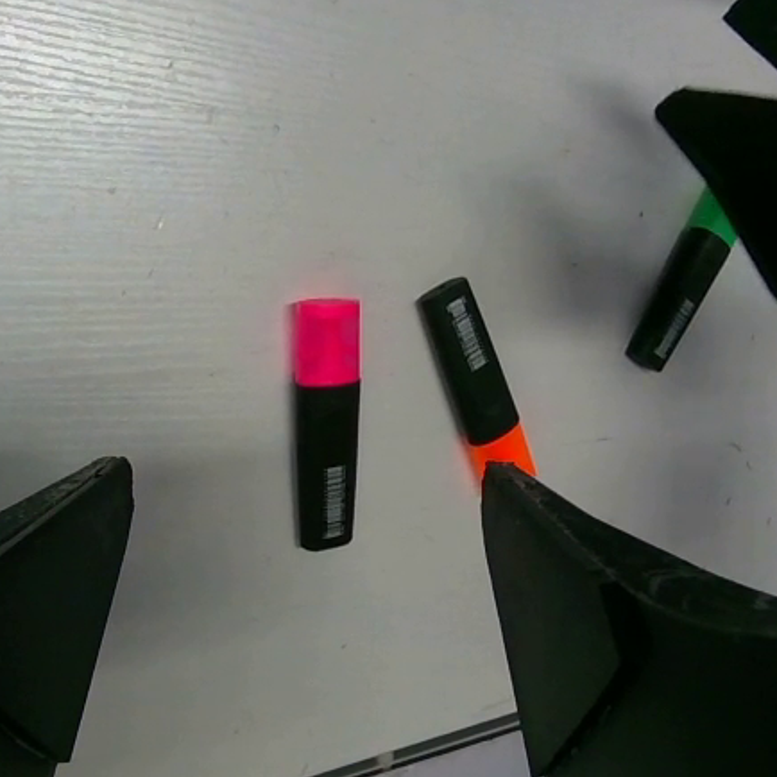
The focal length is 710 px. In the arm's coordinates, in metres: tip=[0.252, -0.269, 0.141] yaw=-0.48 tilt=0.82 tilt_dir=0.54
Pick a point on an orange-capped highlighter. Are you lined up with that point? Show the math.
Orange-capped highlighter: at (452, 314)
Where the gripper would land, going straight down: (149, 378)
Error right in the image: about 0.125 m
Error up in the image: about 0.019 m
Image right, in the arm's axes = (cos(yaw), sin(yaw)) = (cos(-0.48), sin(-0.48)) = (0.887, -0.462)
Image up, in the arm's axes = (-sin(yaw), cos(yaw)) = (0.462, 0.887)
Move = error right * image right + error up * image up = 0.125 * (0.887, -0.462) + 0.019 * (0.462, 0.887) = (0.120, -0.041) m
Goal = tip + move = (0.252, -0.269) + (0.120, -0.041) = (0.372, -0.310) m
Length of the move = sqrt(0.120^2 + (-0.041)^2) = 0.127 m
Lined up (within 0.02 m)? 0.127 >= 0.02, so no
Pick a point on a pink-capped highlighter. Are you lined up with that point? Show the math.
Pink-capped highlighter: at (328, 326)
Where the gripper would land, going straight down: (149, 378)
Error right in the image: about 0.065 m
Error up in the image: about 0.018 m
Image right, in the arm's axes = (cos(yaw), sin(yaw)) = (cos(-0.48), sin(-0.48)) = (0.887, -0.462)
Image up, in the arm's axes = (-sin(yaw), cos(yaw)) = (0.462, 0.887)
Move = error right * image right + error up * image up = 0.065 * (0.887, -0.462) + 0.018 * (0.462, 0.887) = (0.066, -0.014) m
Goal = tip + move = (0.252, -0.269) + (0.066, -0.014) = (0.318, -0.283) m
Length of the move = sqrt(0.066^2 + (-0.014)^2) = 0.067 m
Lined up (within 0.02 m)? 0.067 >= 0.02, so no
